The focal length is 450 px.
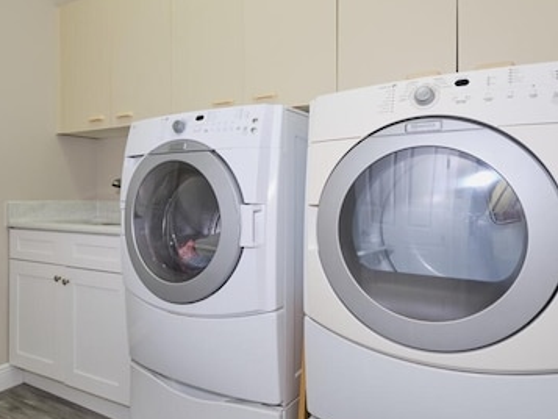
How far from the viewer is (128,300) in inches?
61.4

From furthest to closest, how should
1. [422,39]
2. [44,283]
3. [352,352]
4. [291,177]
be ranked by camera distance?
[44,283] → [422,39] → [291,177] → [352,352]

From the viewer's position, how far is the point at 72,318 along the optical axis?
2.00 meters

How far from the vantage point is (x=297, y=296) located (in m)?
1.41

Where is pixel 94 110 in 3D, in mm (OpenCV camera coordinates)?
(-1000, -534, 2370)

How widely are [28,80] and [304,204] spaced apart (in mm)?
1826

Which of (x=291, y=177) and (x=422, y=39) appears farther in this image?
(x=422, y=39)

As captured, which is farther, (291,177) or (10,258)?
(10,258)

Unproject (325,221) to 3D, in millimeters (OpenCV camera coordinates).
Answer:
(116, 32, 1194)

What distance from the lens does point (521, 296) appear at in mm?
992

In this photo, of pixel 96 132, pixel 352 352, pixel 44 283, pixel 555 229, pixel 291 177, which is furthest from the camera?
pixel 96 132

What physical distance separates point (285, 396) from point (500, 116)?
3.01ft

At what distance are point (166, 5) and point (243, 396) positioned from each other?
5.88 feet

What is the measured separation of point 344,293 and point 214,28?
55.2 inches

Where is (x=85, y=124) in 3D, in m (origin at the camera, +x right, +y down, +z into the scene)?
(-1.07, -0.47, 2.40)

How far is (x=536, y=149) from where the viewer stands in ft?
3.28

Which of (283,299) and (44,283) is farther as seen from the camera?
(44,283)

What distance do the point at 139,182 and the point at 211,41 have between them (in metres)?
0.85

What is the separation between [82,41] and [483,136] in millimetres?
2195

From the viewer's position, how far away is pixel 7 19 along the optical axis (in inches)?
88.0

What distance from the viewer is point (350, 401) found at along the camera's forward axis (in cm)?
118

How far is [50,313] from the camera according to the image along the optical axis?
6.82ft

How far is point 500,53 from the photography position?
1542 mm
